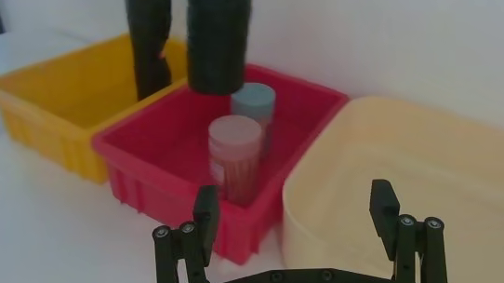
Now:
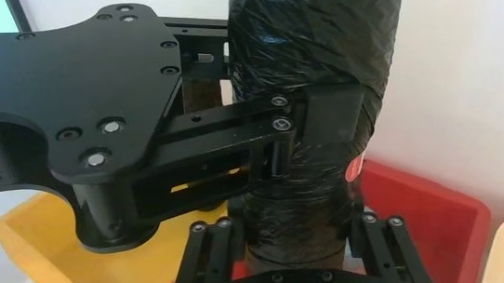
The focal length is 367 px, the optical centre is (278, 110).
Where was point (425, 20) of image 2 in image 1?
out of view
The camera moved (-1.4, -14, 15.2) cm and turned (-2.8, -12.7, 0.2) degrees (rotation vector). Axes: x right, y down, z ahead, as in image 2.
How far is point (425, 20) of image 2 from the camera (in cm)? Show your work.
Match in image 1: out of view, so can't triangulate
Depth ≈ 28.3 cm
